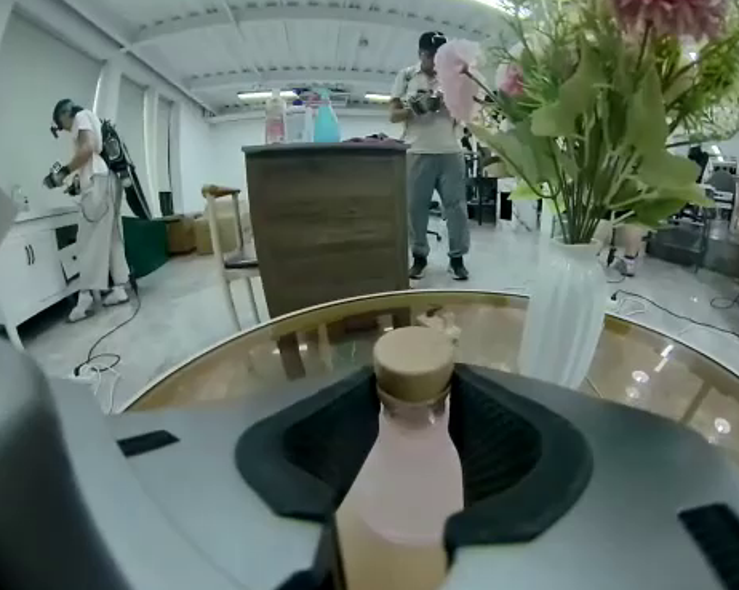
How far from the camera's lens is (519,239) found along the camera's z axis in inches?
97.12

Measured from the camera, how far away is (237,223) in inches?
40.17

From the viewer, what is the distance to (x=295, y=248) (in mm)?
681

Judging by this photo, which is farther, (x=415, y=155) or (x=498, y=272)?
(x=498, y=272)

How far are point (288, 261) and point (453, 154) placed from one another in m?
1.211

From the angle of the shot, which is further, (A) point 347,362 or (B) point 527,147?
(A) point 347,362

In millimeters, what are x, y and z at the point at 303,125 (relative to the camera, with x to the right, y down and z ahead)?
(-219, -493, 615)

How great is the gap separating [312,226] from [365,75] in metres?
4.316

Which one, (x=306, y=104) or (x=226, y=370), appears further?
(x=306, y=104)

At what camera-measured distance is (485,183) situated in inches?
134.44

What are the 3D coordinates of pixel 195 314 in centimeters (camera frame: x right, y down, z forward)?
(-108.7, 15.2, 142.3)

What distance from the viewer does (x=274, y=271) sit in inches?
27.28

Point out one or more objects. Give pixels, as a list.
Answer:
- tan cap (415, 363)
- small pale pink bottle (399, 491)
- round glass table (211, 363)

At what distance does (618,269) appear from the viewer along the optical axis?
4.248ft

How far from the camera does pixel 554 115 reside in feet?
0.280

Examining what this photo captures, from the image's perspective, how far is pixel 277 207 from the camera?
0.626 meters

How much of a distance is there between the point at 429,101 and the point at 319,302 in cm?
118.0

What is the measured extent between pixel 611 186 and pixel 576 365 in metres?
0.132
